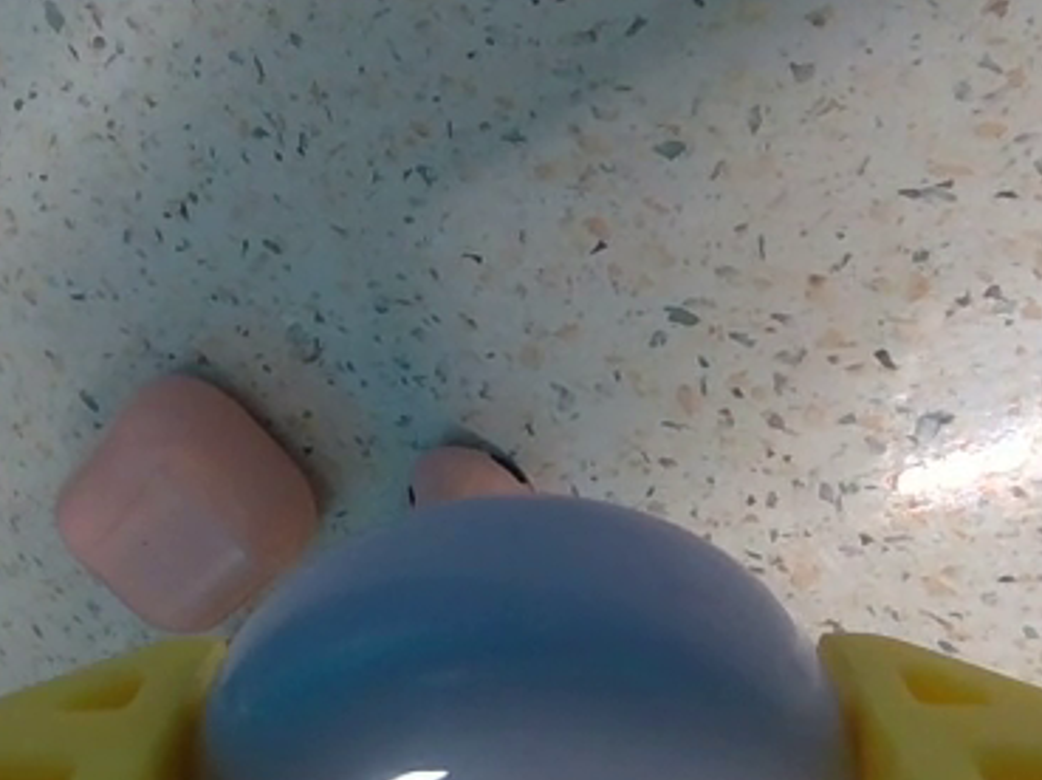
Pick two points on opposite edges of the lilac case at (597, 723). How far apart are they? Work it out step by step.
Actual size: about 4.5 cm
Opposite edges: (201, 723), (840, 723)
Size in the image = 840 - 201 = 639 px
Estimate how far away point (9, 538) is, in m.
0.276
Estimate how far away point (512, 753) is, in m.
0.070
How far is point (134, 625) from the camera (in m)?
0.271
